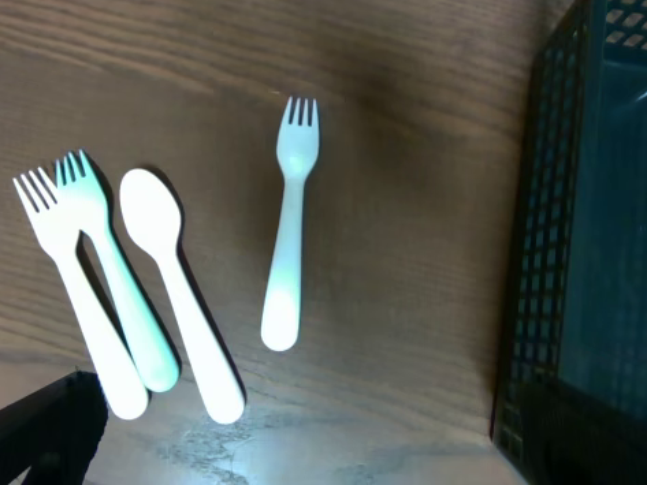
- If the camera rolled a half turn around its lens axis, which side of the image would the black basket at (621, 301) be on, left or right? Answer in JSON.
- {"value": "left"}
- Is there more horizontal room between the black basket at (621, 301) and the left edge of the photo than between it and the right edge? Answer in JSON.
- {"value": "yes"}
